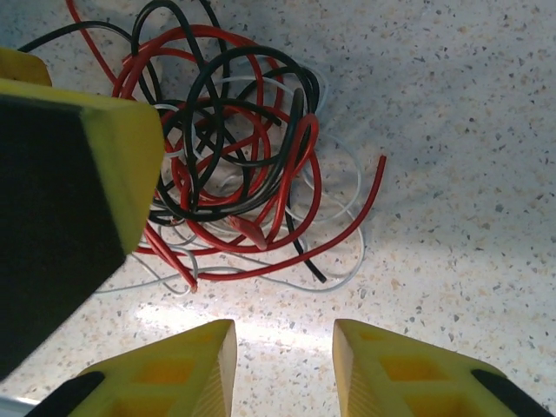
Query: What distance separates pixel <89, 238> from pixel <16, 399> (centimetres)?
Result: around 22.5 centimeters
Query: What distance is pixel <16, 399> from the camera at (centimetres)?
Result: around 21.5 centimeters
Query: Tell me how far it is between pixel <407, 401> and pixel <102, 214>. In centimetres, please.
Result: around 6.8 centimeters
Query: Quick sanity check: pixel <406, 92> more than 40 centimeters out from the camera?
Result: no
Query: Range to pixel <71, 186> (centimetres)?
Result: around 6.3 centimeters
